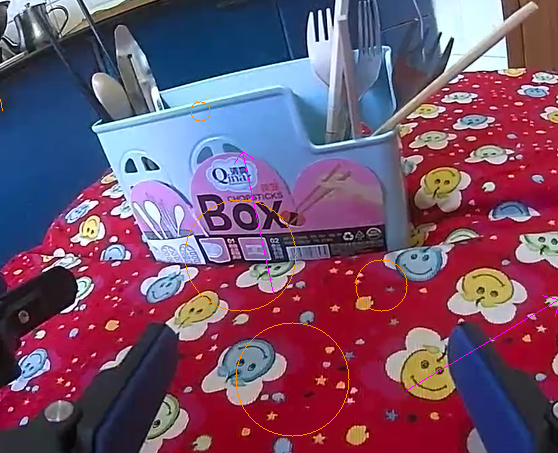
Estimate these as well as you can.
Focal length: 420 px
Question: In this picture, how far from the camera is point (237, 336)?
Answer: ~0.215 m

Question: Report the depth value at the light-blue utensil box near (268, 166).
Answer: ~0.226 m

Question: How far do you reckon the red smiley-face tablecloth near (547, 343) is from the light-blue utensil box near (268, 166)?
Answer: ~0.166 m

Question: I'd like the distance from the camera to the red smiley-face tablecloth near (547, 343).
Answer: ~0.149 m

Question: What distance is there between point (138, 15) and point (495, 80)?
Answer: ~0.673 m

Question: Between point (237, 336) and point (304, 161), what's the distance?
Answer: ~0.099 m

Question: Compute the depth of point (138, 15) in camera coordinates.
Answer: ~0.733 m

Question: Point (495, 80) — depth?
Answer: ~0.423 m

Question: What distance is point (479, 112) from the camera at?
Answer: ~0.361 m

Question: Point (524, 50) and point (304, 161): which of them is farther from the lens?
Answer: point (524, 50)

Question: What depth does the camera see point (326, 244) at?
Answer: ~0.249 m

